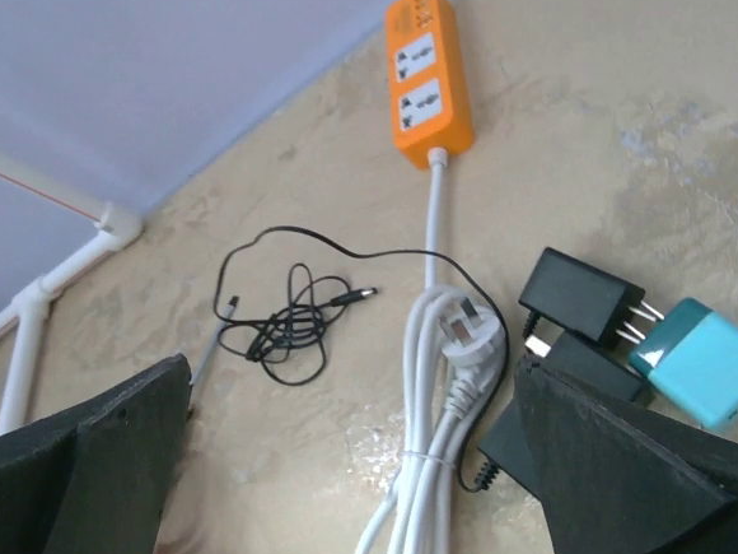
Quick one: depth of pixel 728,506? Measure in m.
0.064 m
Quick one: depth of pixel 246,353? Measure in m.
0.443 m
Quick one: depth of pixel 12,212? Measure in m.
0.646 m
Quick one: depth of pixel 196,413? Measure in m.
0.457 m
